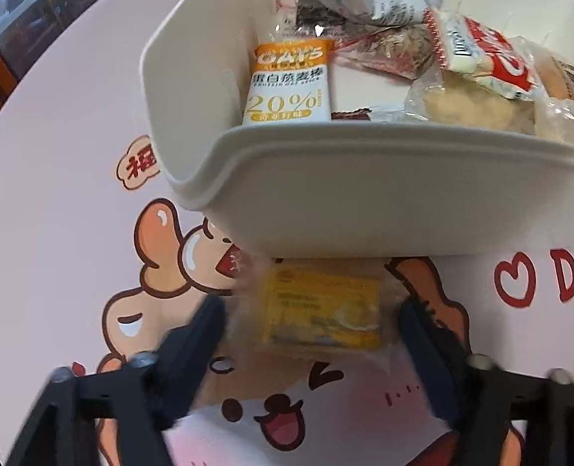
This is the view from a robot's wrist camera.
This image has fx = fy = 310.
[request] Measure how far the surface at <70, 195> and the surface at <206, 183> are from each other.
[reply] 15 centimeters
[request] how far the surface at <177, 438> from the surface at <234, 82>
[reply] 17 centimeters
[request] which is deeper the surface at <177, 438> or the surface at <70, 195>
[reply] The surface at <70, 195>
